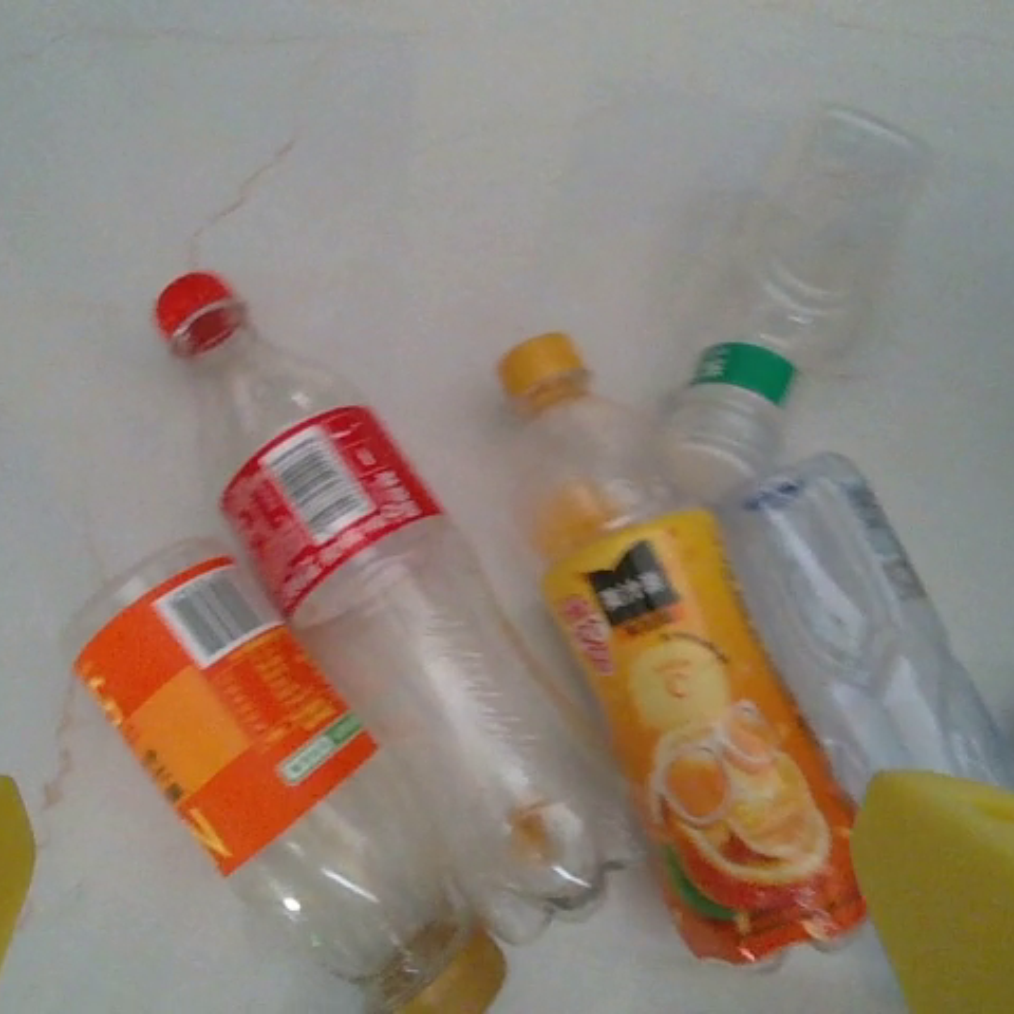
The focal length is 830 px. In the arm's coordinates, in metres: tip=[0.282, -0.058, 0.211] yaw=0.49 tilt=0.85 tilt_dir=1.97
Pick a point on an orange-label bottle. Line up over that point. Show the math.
Orange-label bottle: pixel (227, 721)
Where the gripper would land: (387, 836)
Offset right in the picture ≈ -0.045 m
Offset up in the picture ≈ 0.028 m
Picture right, in the arm's axes = (cos(yaw), sin(yaw)) = (cos(0.49), sin(0.49)) = (0.882, 0.471)
Picture up, in the arm's axes = (-sin(yaw), cos(yaw)) = (-0.471, 0.882)
Move = offset right * picture right + offset up * picture up = -0.045 * (0.882, 0.471) + 0.028 * (-0.471, 0.882) = (-0.053, 0.004) m
Target = tip + move = (0.282, -0.058) + (-0.053, 0.004) = (0.229, -0.054) m
Distance to move = sqrt((-0.053)^2 + 0.004^2) = 0.053 m
Lined up already (within 0.02 m)? 0.053 >= 0.02, so no
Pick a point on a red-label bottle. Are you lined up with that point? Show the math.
Red-label bottle: pixel (332, 510)
Where the gripper would land: (387, 836)
Offset right in the picture ≈ -0.018 m
Offset up in the picture ≈ 0.090 m
Picture right, in the arm's axes = (cos(yaw), sin(yaw)) = (cos(0.49), sin(0.49)) = (0.882, 0.471)
Picture up, in the arm's axes = (-sin(yaw), cos(yaw)) = (-0.471, 0.882)
Move = offset right * picture right + offset up * picture up = -0.018 * (0.882, 0.471) + 0.090 * (-0.471, 0.882) = (-0.058, 0.071) m
Target = tip + move = (0.282, -0.058) + (-0.058, 0.071) = (0.224, 0.013) m
Distance to move = sqrt((-0.058)^2 + 0.071^2) = 0.092 m
Lined up (within 0.02 m)? 0.092 >= 0.02, so no
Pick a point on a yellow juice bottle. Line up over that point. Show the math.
Yellow juice bottle: pixel (681, 740)
Where the gripper would land: (387, 836)
Offset right in the picture ≈ 0.083 m
Offset up in the picture ≈ 0.024 m
Picture right, in the arm's axes = (cos(yaw), sin(yaw)) = (cos(0.49), sin(0.49)) = (0.882, 0.471)
Picture up, in the arm's axes = (-sin(yaw), cos(yaw)) = (-0.471, 0.882)
Move = offset right * picture right + offset up * picture up = 0.083 * (0.882, 0.471) + 0.024 * (-0.471, 0.882) = (0.062, 0.060) m
Target = tip + move = (0.282, -0.058) + (0.062, 0.060) = (0.344, 0.002) m
Distance to move = sqrt(0.062^2 + 0.060^2) = 0.086 m
Lined up already (within 0.02 m)? 0.086 >= 0.02, so no
